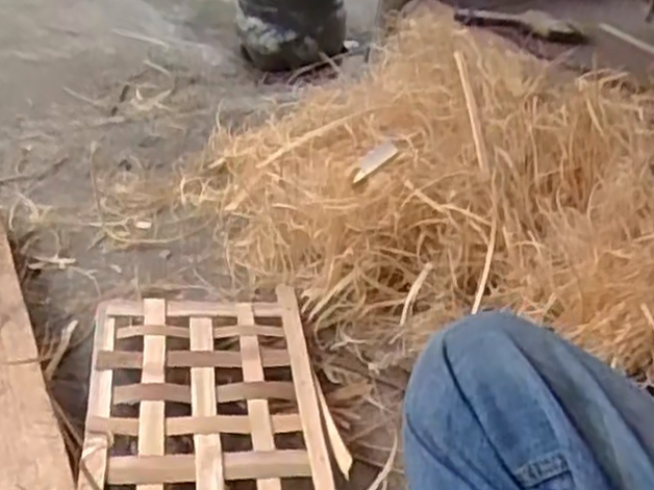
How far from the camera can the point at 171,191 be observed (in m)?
1.111

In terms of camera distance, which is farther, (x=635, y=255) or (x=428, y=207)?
(x=428, y=207)

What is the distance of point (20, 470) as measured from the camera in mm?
667

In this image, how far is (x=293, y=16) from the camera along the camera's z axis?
61.22 inches

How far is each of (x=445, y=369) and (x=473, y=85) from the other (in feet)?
2.076

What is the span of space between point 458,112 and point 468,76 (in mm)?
82

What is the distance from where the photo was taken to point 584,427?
19.04 inches

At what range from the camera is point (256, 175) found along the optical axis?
1001mm

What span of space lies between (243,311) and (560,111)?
451 millimetres

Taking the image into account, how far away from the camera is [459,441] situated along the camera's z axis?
49.8cm

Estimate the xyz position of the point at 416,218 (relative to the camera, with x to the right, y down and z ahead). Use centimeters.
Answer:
(10.2, -3.0, 90.6)

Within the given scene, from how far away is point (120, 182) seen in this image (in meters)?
1.130

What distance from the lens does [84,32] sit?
164.7cm

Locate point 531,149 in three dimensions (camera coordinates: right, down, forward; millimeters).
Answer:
(240, -113, 934)

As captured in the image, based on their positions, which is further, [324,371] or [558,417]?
[324,371]

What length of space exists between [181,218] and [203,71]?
0.656 meters

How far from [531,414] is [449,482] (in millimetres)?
68

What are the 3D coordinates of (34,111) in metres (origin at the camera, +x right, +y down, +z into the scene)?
(-0.518, -0.236, 1.368)

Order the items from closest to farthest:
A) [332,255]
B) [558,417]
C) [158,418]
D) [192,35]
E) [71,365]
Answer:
[558,417] < [158,418] < [71,365] < [332,255] < [192,35]

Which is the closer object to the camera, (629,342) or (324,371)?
(629,342)

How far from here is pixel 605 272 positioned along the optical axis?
2.669 ft

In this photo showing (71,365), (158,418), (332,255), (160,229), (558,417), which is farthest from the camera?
(160,229)

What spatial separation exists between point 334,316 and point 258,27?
0.835 metres
